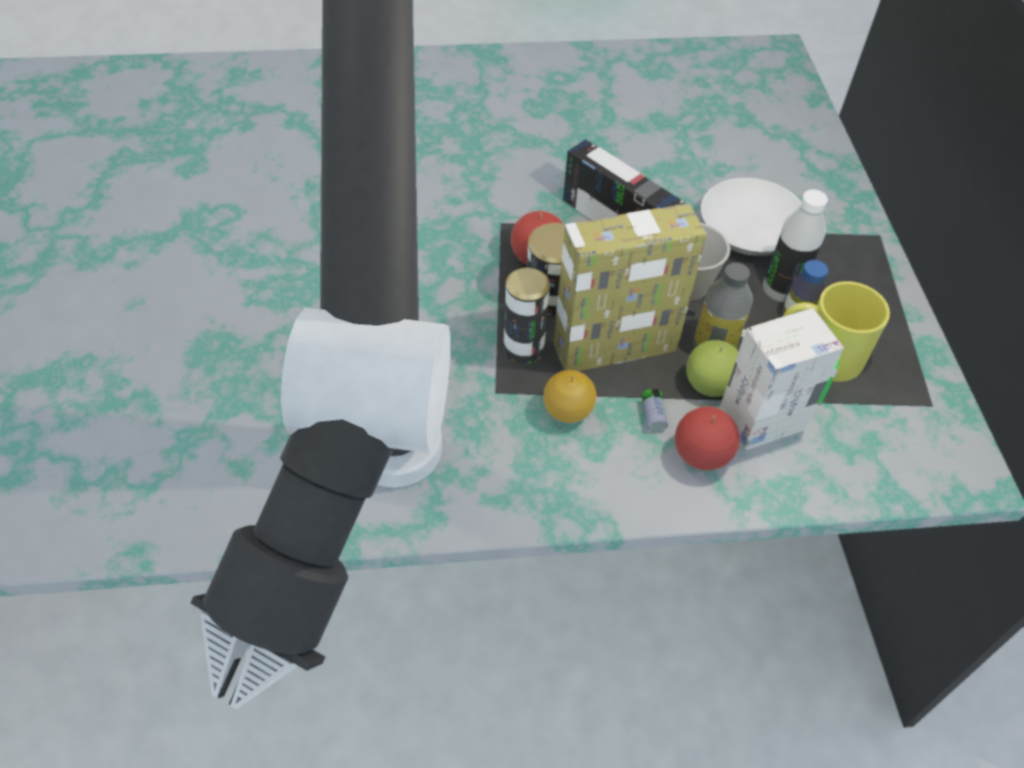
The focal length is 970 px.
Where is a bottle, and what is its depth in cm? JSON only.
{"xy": [796, 245], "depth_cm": 127.9}
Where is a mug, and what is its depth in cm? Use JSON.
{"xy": [854, 315], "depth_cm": 128.8}
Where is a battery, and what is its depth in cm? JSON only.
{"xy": [654, 410], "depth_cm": 121.1}
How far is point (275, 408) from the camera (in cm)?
122.6
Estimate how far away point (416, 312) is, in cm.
64.2
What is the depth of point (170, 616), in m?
1.914
